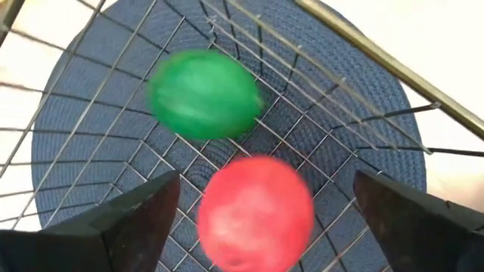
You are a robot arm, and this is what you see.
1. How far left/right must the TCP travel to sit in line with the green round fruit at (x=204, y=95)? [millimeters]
That's 33 millimeters to the left.
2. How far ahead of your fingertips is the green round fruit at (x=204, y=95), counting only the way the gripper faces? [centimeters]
Close to 4.6 centimeters.
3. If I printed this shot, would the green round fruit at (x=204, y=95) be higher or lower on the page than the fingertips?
In the shot, the green round fruit at (x=204, y=95) appears higher than the fingertips.
